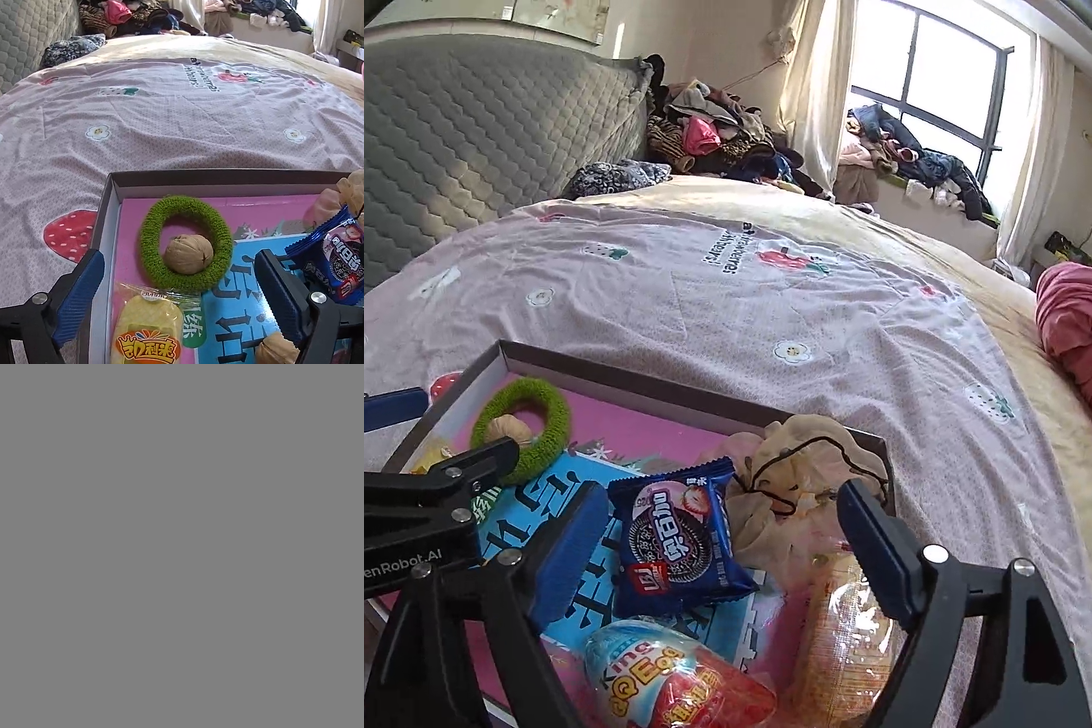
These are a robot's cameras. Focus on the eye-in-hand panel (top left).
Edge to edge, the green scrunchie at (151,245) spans 6.8cm.
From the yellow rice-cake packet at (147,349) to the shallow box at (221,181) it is 15.3cm.
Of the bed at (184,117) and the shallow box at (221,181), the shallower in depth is the shallow box.
